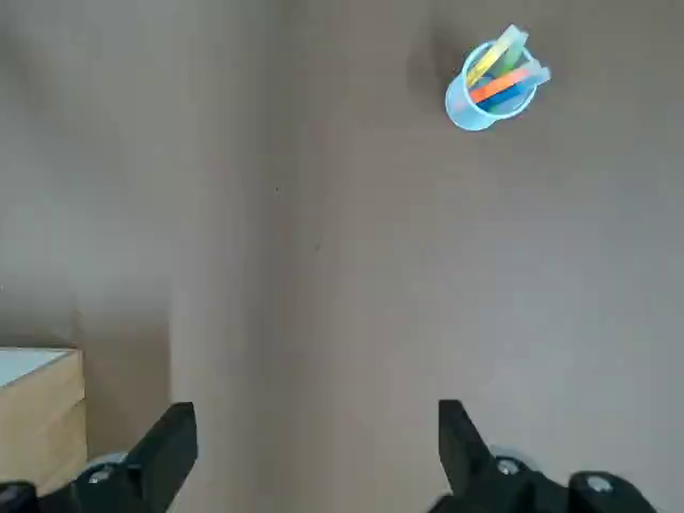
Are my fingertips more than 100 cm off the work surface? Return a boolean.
False.
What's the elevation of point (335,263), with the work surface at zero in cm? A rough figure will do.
0
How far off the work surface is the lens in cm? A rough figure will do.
61
